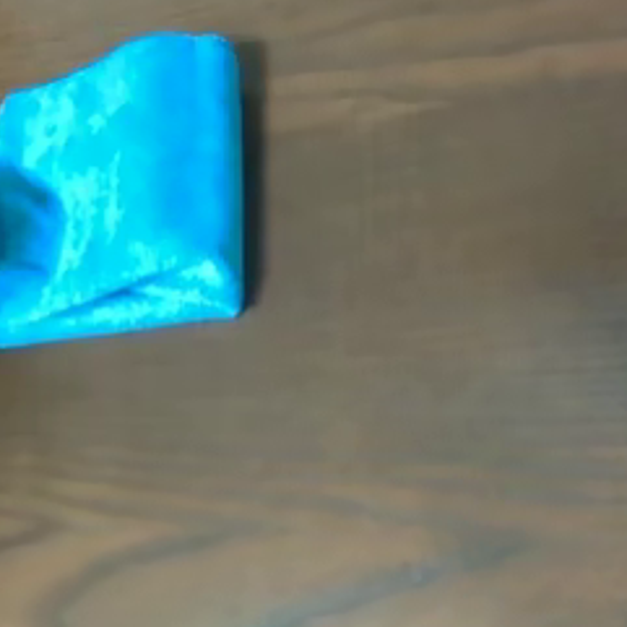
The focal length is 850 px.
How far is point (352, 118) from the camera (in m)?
0.36
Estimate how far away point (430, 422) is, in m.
0.31
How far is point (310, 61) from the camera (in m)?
0.38
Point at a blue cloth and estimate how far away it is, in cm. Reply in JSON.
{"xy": [94, 251], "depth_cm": 35.5}
